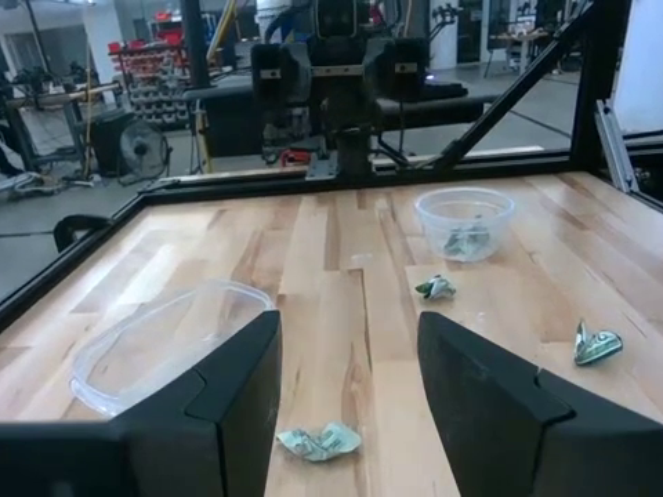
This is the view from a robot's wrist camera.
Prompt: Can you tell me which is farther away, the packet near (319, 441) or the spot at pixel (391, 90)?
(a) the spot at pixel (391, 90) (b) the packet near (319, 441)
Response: (a)

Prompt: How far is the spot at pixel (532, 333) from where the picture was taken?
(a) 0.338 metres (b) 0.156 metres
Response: (a)

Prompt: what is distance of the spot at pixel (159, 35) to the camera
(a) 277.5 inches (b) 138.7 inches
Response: (b)

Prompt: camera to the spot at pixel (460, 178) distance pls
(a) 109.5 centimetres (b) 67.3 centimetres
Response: (b)

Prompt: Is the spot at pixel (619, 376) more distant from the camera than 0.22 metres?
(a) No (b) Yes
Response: (b)

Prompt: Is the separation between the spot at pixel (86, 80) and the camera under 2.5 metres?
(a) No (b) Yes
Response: (a)

